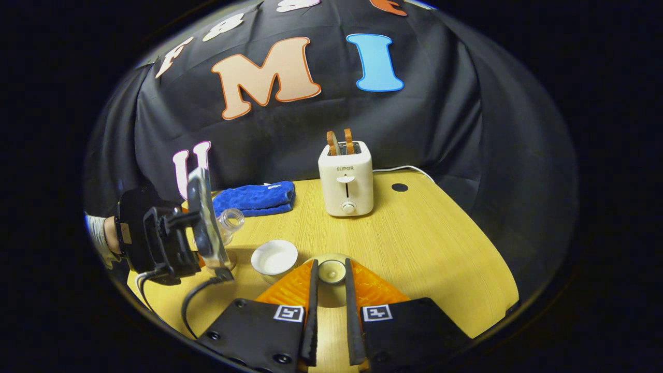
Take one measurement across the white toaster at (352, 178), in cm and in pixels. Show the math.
True span ≈ 11.7 cm
Opposite edges: (321, 181), (372, 177)
Span in the image = √((372 − 321)² + (181 − 177)²) = 51 px
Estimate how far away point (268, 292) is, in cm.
8.3
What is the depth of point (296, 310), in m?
0.063
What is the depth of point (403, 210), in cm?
41.0
